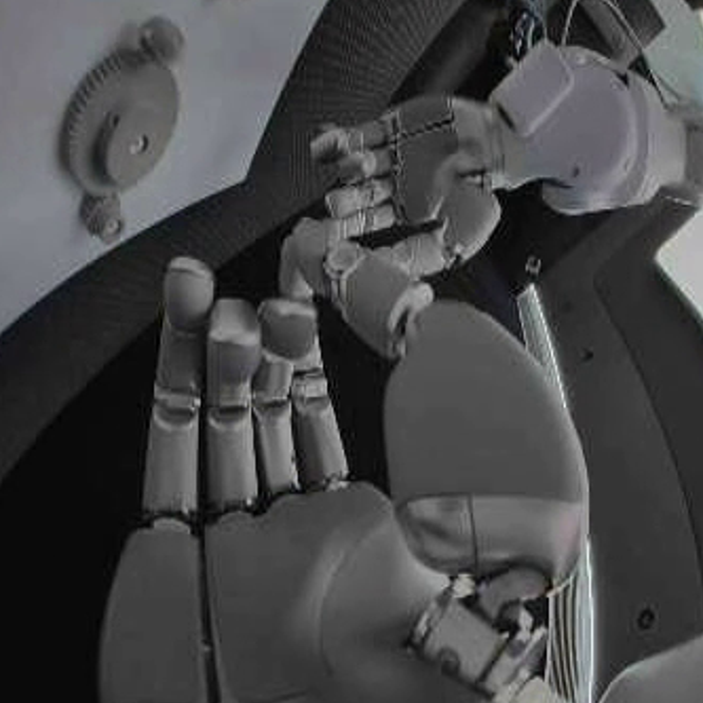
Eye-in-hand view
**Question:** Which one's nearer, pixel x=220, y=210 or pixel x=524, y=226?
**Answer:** Pixel x=220, y=210.

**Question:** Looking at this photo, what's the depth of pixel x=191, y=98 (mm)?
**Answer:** Around 121 millimetres.

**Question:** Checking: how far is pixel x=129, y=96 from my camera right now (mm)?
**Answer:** Around 76 millimetres.

